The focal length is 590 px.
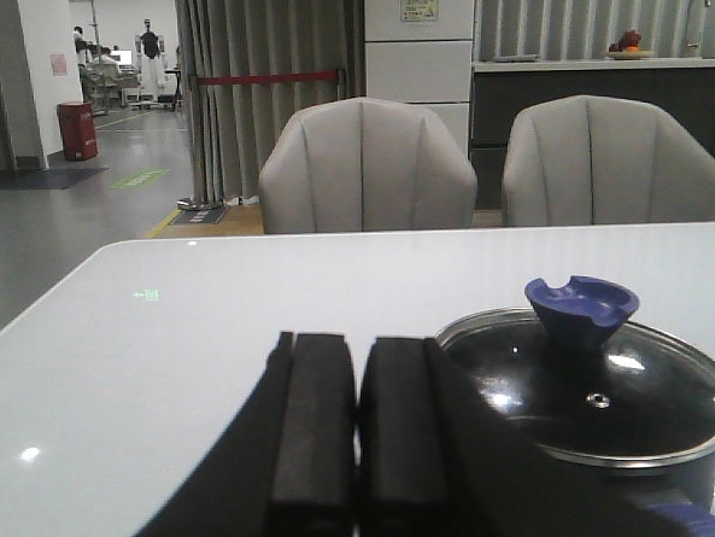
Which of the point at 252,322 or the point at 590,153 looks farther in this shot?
the point at 590,153

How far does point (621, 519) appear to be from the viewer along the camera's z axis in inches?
2.78

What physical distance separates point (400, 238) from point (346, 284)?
0.639ft

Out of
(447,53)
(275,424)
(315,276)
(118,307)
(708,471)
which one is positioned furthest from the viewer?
(447,53)

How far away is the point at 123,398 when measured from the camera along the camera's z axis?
504mm

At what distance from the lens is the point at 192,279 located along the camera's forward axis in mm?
744

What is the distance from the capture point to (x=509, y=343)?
38.3 cm

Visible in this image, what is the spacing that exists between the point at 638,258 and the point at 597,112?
709mm

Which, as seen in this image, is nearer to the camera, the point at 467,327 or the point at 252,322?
the point at 467,327

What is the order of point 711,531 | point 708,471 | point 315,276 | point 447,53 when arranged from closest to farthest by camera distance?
point 711,531, point 708,471, point 315,276, point 447,53

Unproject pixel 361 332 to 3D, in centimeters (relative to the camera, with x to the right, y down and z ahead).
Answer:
(0.4, 6.5, 60.4)

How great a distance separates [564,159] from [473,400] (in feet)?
4.517

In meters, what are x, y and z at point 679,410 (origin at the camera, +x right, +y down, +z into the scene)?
(0.164, 0.072, 0.307)

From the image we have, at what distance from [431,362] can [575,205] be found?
4.525 feet

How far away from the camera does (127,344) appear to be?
1.945 ft

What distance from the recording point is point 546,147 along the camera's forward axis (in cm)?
134.9

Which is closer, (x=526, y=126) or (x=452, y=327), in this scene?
(x=452, y=327)

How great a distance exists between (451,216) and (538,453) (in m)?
1.257

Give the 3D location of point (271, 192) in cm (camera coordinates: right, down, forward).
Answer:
(-18.6, -16.5, 127.9)

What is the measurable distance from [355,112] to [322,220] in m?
0.270

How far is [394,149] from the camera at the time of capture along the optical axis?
4.515ft

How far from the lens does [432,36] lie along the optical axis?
3081 mm

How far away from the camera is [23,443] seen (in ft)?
1.476
